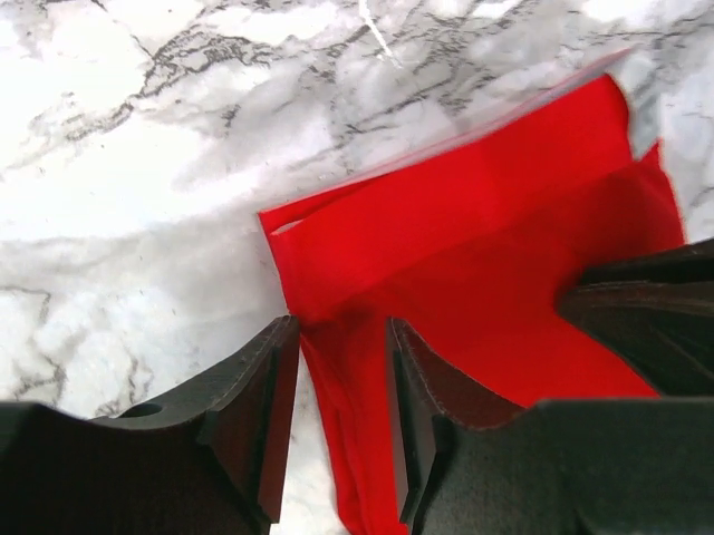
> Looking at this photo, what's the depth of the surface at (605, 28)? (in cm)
The z-distance from the camera to the surface at (605, 28) is 17.0 cm.
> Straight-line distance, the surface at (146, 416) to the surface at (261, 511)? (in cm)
A string stretched from the surface at (146, 416) to the surface at (261, 511) would measure 4.1 cm.
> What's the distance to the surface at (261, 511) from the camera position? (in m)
The surface at (261, 511) sits 0.093 m from the camera.
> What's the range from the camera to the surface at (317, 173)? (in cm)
The estimated depth of the surface at (317, 173) from the camera is 15.5 cm.
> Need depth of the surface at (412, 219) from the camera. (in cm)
The camera is separated from the surface at (412, 219) by 15.8 cm.
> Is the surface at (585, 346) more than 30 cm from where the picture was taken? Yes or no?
No
